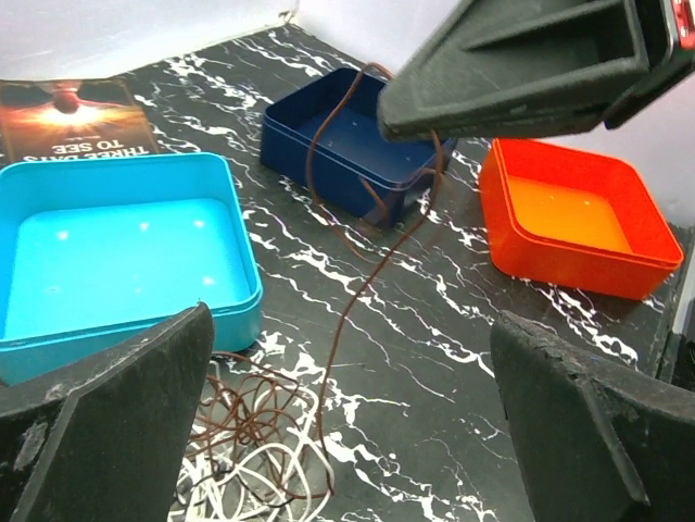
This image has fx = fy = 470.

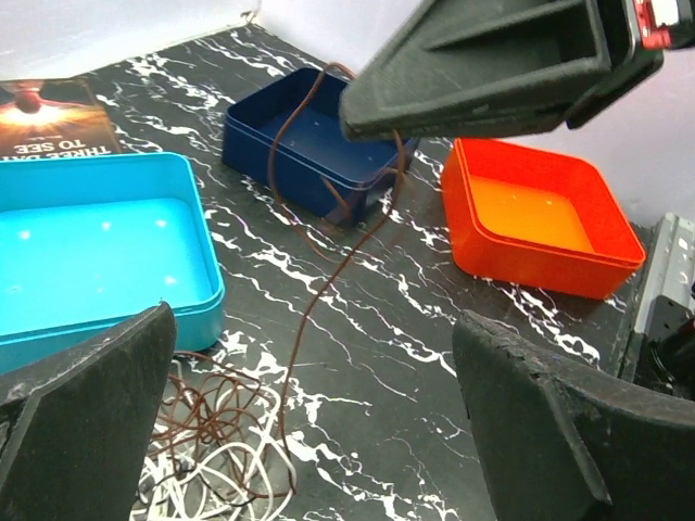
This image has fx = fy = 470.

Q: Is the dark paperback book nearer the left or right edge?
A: left
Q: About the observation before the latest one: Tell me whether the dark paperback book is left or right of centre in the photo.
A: left
